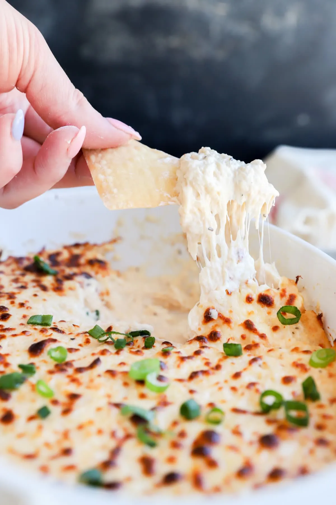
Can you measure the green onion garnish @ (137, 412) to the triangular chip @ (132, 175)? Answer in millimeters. ~118 millimeters
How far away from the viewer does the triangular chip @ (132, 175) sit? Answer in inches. ~13.2 inches
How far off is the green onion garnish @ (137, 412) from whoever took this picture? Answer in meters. ~0.263 meters
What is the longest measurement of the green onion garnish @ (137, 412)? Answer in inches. ~0.5 inches
